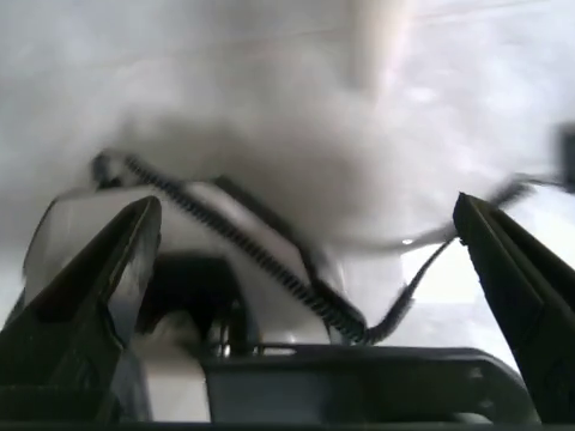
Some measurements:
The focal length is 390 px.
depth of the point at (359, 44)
628 millimetres

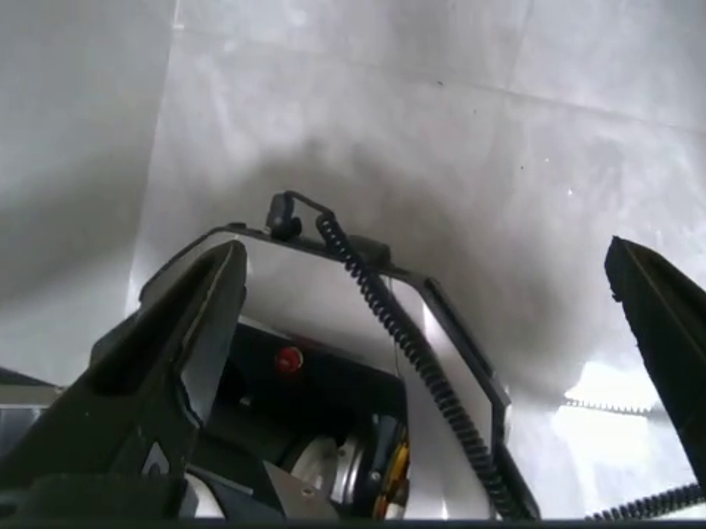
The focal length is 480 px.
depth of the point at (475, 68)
624 millimetres

